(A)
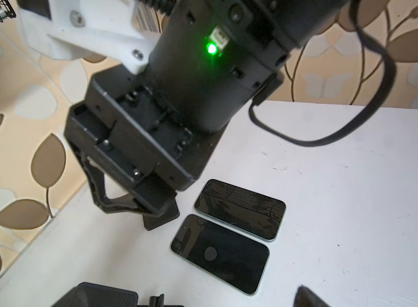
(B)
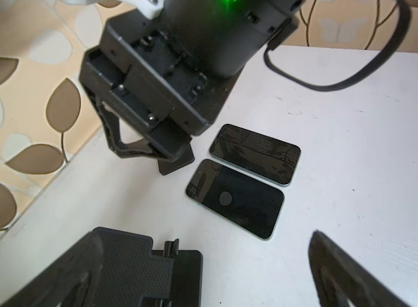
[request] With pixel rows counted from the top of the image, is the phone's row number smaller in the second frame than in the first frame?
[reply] yes
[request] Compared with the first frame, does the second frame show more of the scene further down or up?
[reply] down
